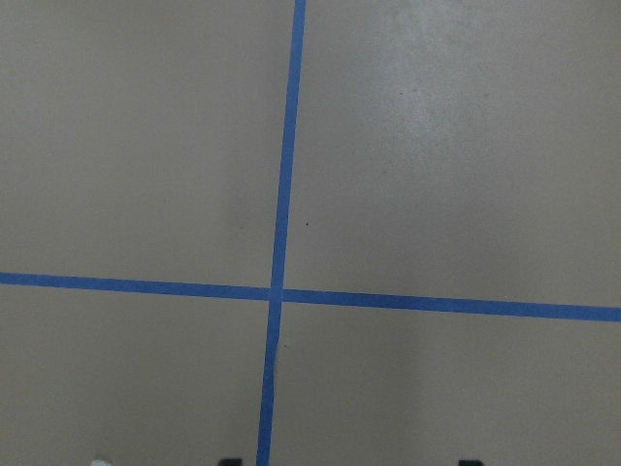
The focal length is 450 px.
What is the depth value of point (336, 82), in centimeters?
about 37.8 cm
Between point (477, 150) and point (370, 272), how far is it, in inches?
about 5.1 in
